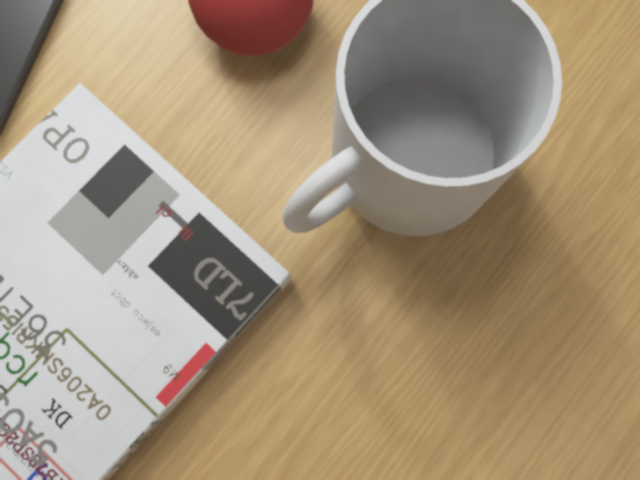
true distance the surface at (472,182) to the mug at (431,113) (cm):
11.9
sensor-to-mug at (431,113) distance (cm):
39.9
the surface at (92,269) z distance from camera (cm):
37.0
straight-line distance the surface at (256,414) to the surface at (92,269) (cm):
10.4
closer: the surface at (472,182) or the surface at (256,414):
surface at (472,182)
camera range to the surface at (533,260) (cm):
39.1
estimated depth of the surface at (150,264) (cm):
37.1
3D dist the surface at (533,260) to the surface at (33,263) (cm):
24.1
